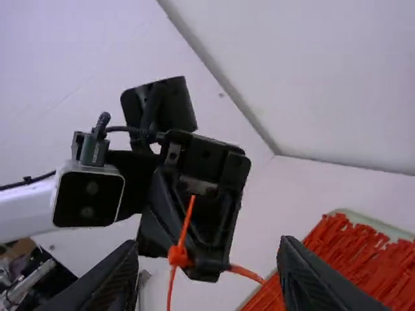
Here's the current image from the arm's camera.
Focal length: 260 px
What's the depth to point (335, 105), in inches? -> About 22 in from the camera.
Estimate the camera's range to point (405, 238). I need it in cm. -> Around 40 cm.
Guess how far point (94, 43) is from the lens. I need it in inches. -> It's about 30 in away.
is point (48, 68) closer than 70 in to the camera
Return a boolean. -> true
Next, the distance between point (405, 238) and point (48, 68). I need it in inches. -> 36 in
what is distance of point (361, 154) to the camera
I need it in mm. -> That's 604 mm.
